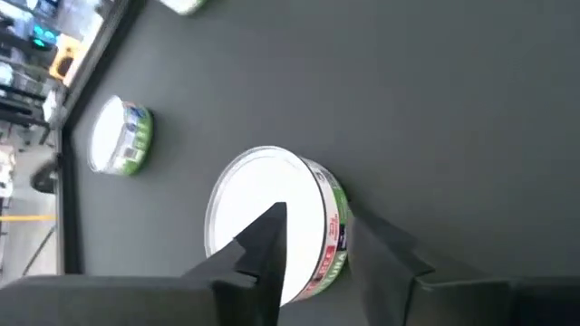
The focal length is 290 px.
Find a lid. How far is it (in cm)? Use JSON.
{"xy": [107, 130], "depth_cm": 31.5}
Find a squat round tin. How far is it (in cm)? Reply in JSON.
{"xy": [268, 177], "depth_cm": 15.6}
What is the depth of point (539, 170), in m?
0.112
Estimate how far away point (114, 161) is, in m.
0.301
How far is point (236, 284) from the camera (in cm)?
4.7
